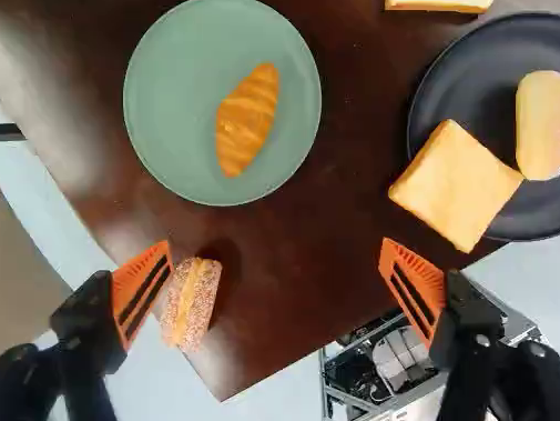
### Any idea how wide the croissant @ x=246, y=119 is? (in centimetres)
around 6.5cm

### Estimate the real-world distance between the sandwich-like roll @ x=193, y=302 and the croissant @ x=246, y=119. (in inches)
around 9.1in

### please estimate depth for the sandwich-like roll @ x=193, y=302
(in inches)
around 12.9in

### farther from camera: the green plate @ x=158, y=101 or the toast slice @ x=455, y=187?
the green plate

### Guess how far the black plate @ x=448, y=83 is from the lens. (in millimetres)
around 303mm

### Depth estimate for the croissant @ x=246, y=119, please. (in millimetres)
around 301mm

